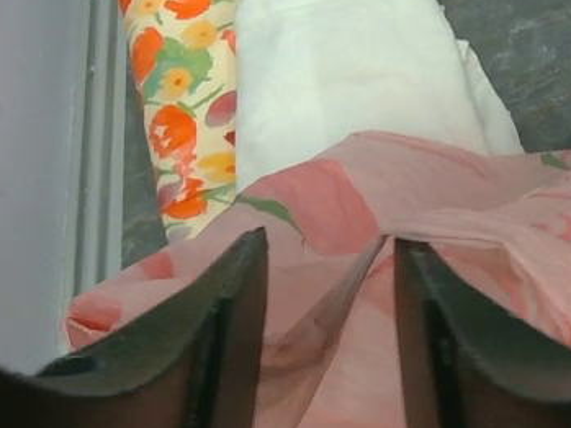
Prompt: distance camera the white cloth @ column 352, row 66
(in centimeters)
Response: 41.5 centimeters.

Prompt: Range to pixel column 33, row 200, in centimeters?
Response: 52.7 centimeters.

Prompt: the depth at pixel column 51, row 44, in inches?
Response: 22.3 inches.

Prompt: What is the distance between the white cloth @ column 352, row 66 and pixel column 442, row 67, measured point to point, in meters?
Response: 0.059 meters.

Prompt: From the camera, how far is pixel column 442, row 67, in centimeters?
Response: 40.6 centimeters.

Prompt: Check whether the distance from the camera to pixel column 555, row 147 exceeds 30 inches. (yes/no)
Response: No.

